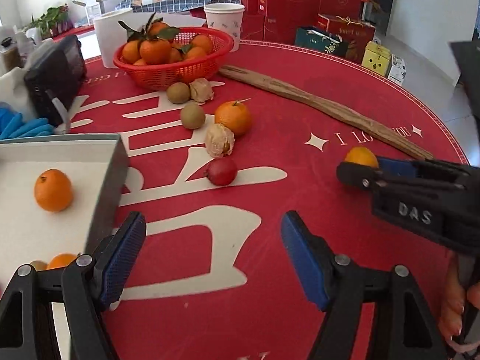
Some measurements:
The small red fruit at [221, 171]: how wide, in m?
0.024 m
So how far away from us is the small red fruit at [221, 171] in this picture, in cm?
17.4 cm
